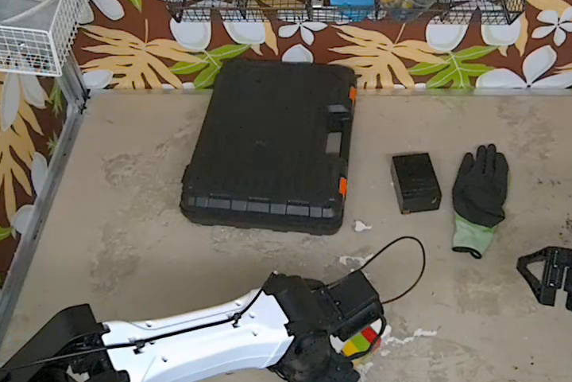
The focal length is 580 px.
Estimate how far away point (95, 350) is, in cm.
46.4
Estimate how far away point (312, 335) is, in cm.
58.3
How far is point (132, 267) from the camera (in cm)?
97.3
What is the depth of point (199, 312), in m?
0.531
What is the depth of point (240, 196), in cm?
96.7
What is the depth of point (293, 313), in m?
0.588
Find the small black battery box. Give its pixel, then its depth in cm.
(418, 191), 101.3 cm
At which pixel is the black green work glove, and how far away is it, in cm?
(480, 190), 105.9 cm
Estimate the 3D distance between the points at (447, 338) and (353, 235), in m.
0.232
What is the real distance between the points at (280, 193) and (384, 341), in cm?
29.3
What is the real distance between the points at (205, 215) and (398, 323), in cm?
36.2
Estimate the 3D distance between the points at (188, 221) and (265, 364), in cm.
49.0
